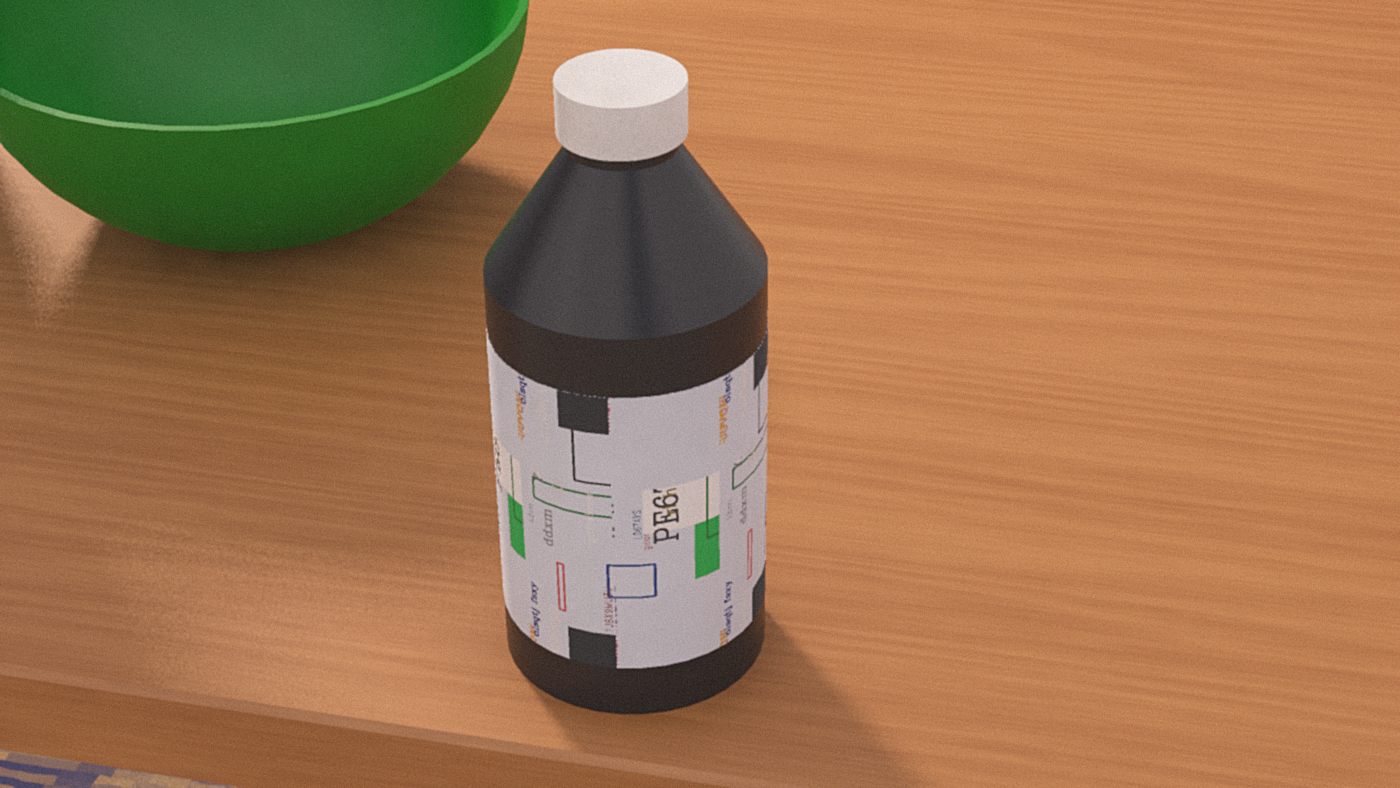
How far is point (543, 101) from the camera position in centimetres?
87.8

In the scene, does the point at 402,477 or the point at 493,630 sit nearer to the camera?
the point at 493,630

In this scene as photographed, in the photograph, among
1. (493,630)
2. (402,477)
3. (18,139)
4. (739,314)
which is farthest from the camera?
(18,139)

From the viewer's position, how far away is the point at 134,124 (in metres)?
0.710

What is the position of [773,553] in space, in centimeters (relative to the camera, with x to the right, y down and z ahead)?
(2.0, 4.3, 65.0)

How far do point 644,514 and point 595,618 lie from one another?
0.111 ft

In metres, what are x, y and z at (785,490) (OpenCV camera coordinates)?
(0.024, 0.027, 0.674)

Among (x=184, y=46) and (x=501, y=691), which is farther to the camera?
(x=184, y=46)

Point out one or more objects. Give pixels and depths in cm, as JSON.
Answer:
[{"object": "bowl", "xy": [245, 84], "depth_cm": 86.3}]

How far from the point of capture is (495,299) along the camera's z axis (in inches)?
21.67

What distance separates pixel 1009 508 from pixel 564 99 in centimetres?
20.3

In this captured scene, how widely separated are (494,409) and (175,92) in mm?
331

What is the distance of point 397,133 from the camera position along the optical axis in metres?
0.731

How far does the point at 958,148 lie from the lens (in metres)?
0.845

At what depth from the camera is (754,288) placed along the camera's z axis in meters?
0.551

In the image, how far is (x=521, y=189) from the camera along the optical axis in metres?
0.822

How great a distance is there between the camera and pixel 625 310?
0.535 meters

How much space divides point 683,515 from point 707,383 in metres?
0.035
